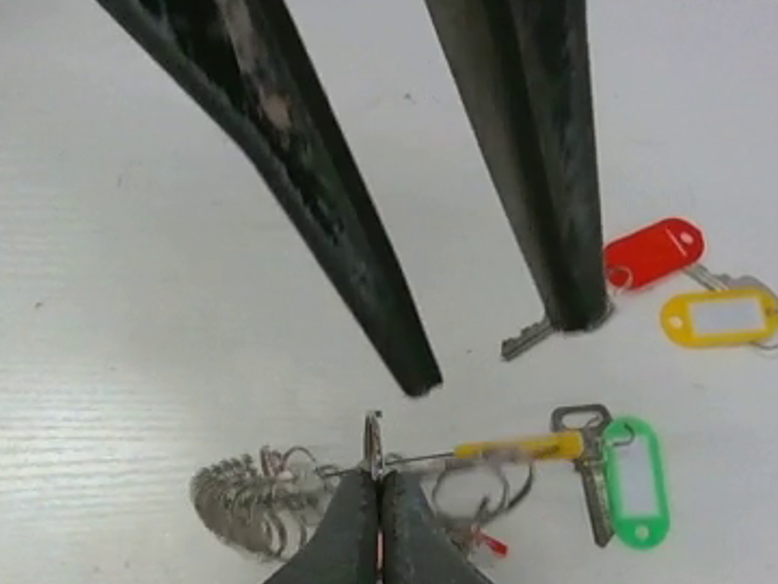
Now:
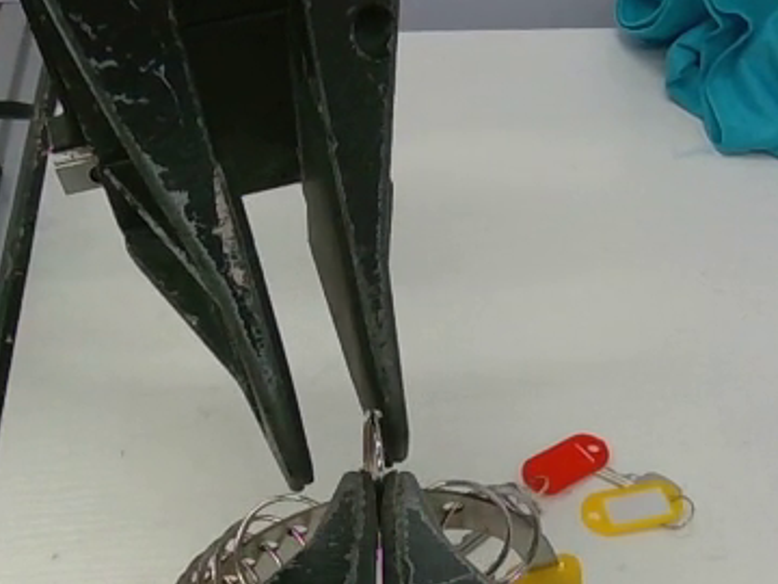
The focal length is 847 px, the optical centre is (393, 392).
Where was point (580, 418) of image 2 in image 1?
[676, 200]
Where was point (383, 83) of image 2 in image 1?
moved
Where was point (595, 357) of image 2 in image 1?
[704, 121]
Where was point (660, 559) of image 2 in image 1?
[742, 382]
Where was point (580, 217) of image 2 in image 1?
out of view
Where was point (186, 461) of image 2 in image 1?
[199, 199]
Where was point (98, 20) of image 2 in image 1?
moved
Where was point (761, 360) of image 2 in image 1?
out of view
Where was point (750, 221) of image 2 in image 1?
out of view
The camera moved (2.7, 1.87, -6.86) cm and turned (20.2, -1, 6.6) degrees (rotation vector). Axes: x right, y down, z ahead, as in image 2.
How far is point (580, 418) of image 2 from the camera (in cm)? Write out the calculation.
In image 1: (676, 200)
Lens distortion: small
Without the rotation = (676, 200) rotated by (-20.2, 1, -6.6) degrees = (679, 470)
Shift in x = 679 - 580 = 99 px
Pixels from centre = 679 - 393 = 286 px
Depth = (focal length · move right - pixels from centre · move ahead) / shift = (847 · 2.7 - 286 · (-6.86)) / 99 = (2286.9 - (-1961.96)) / 99 = 4248.86 / 99 = 42.9 cm
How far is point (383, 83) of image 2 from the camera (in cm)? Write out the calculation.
In image 1: it moved, so can't triangulate
Estimated depth ≈ 14.6 cm
